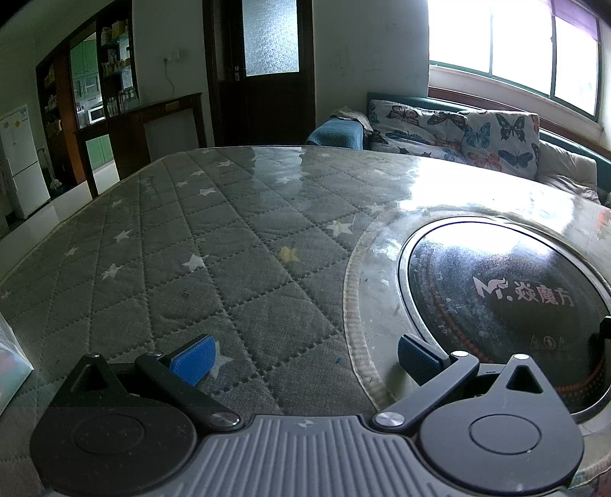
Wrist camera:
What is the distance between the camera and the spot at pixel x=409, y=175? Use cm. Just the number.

37.9

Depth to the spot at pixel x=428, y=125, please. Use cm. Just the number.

143.1

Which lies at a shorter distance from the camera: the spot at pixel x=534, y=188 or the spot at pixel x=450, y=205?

spot at pixel x=450, y=205

